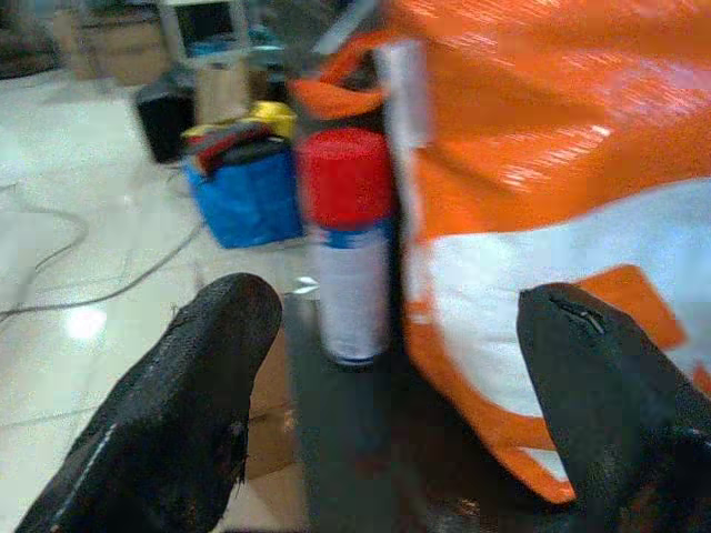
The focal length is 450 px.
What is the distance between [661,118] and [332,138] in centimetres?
20.2

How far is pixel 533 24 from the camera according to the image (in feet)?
0.599

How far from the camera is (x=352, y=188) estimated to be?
12.24 inches

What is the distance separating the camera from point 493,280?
0.795 ft

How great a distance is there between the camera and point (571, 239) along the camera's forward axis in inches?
8.29

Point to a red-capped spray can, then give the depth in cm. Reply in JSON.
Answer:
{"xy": [347, 250], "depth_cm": 34.5}

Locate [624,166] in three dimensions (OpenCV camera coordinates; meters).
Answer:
(0.113, -0.045, 0.190)

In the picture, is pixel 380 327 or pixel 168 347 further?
pixel 380 327

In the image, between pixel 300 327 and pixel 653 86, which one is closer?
pixel 653 86

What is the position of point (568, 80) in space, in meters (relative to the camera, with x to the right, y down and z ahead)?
(0.087, -0.079, 0.184)

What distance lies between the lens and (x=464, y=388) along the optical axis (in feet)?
1.008

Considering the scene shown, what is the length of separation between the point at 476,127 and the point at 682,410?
7.17 inches

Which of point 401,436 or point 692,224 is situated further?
point 401,436

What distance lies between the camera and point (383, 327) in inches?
16.20

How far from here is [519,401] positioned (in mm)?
276

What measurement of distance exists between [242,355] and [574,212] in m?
0.175

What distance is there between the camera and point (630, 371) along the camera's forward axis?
66 mm

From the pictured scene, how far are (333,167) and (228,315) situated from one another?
239 millimetres
